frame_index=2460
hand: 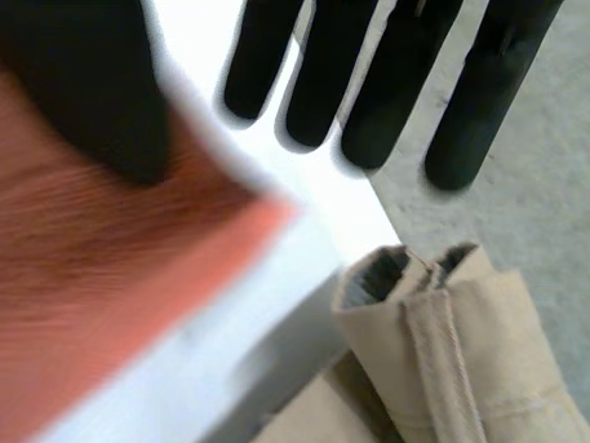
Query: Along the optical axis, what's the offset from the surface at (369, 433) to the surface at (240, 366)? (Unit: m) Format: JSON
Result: {"estimate_m": 0.056}
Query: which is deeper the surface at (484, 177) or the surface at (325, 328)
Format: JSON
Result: {"estimate": "surface at (484, 177)"}
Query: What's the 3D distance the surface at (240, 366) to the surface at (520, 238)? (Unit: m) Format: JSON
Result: {"estimate_m": 0.395}
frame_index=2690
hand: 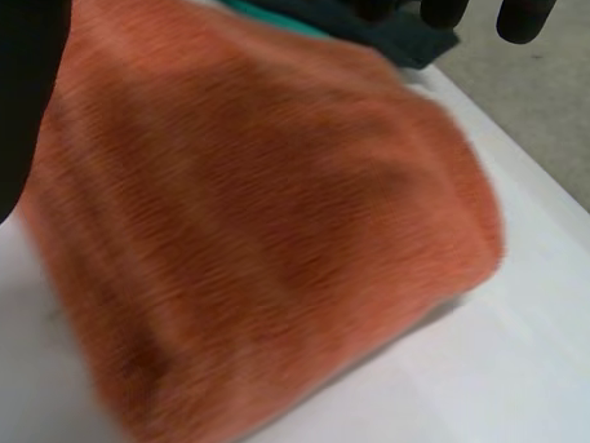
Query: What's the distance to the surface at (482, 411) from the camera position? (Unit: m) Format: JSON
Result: {"estimate_m": 0.236}
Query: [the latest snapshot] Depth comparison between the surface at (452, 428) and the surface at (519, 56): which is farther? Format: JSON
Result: {"estimate": "surface at (519, 56)"}
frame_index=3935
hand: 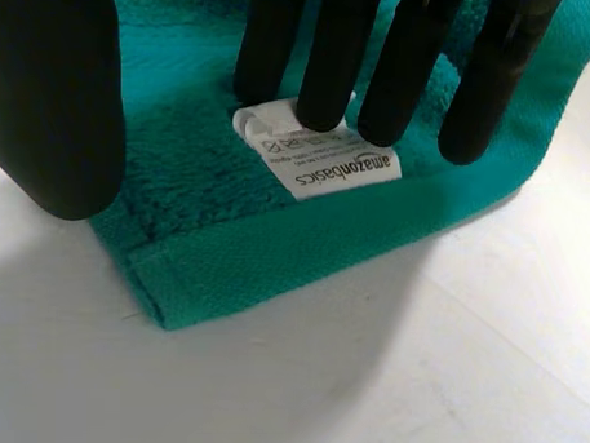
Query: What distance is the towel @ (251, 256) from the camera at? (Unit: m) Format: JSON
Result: {"estimate_m": 0.118}
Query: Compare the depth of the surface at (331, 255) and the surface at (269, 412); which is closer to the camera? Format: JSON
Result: {"estimate": "surface at (269, 412)"}
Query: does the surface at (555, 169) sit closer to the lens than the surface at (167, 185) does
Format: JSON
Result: {"estimate": false}
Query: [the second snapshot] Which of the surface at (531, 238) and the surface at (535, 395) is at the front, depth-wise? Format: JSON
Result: {"estimate": "surface at (535, 395)"}
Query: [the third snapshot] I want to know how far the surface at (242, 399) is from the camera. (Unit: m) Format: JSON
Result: {"estimate_m": 0.095}
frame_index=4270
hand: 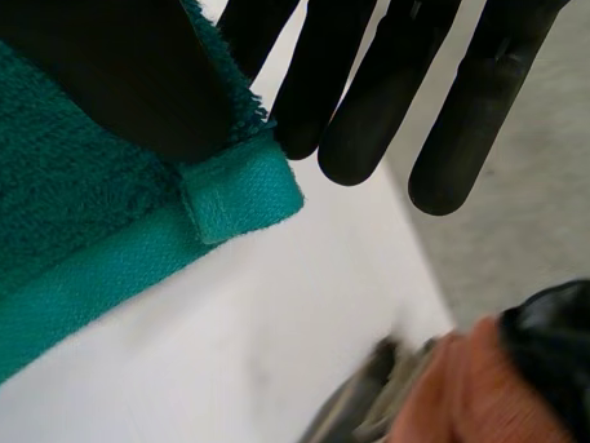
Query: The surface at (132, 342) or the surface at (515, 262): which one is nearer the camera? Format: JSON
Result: {"estimate": "surface at (132, 342)"}
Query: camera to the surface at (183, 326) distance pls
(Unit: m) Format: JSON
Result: {"estimate_m": 0.232}
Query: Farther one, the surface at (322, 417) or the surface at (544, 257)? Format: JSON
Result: {"estimate": "surface at (544, 257)"}
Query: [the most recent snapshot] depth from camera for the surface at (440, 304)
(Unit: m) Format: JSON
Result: {"estimate_m": 0.610}
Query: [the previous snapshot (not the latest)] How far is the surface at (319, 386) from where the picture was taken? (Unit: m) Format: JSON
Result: {"estimate_m": 0.104}
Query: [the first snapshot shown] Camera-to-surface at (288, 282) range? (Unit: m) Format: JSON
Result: {"estimate_m": 0.301}
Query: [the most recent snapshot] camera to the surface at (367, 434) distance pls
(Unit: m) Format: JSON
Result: {"estimate_m": 0.253}
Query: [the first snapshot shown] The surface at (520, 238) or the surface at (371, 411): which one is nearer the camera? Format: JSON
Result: {"estimate": "surface at (371, 411)"}
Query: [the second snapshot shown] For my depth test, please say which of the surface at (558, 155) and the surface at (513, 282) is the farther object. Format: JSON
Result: {"estimate": "surface at (558, 155)"}
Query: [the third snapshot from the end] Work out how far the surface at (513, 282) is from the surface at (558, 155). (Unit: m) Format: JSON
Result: {"estimate_m": 0.414}
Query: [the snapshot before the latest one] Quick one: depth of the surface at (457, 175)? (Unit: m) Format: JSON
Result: {"estimate_m": 0.176}
